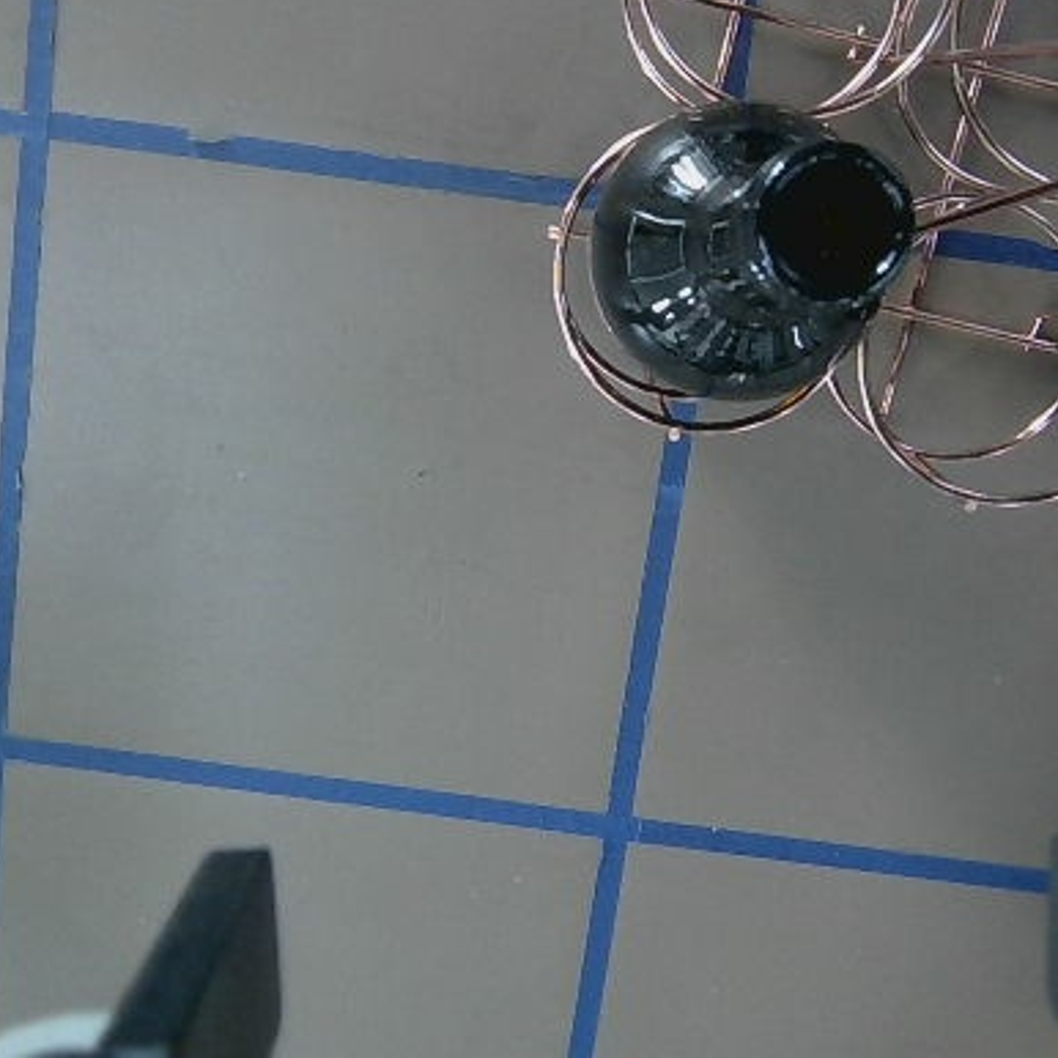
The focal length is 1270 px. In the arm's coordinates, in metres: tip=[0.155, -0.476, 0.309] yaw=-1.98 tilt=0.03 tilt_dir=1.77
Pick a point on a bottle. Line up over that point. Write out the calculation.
Bottle: pixel (752, 234)
Going straight down, the gripper lands at: (614, 465)
Error right in the picture ~ 0.019 m
Error up in the picture ~ 0.079 m
Picture right, in the arm's axes = (cos(yaw), sin(yaw)) = (cos(-1.98), sin(-1.98)) = (-0.398, -0.917)
Picture up, in the arm's axes = (-sin(yaw), cos(yaw)) = (0.917, -0.398)
Move = error right * picture right + error up * picture up = 0.019 * (-0.398, -0.917) + 0.079 * (0.917, -0.398) = (0.065, -0.049) m
Target = tip + move = (0.155, -0.476) + (0.065, -0.049) = (0.220, -0.525) m
Length of the move = sqrt(0.065**2 + (-0.049)**2) = 0.081 m
Lined up to begin with (within 0.02 m)? 0.081 >= 0.02, so no
